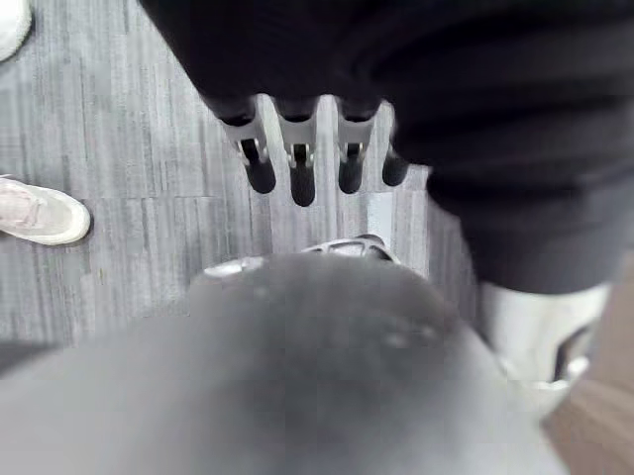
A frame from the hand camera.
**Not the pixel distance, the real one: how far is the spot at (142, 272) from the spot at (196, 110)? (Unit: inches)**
12.4 in

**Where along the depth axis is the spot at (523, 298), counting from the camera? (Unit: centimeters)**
7.3 cm

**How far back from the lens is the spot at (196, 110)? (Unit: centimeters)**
55.8 cm

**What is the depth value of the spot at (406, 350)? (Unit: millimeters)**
89 mm

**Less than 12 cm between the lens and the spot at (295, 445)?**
yes

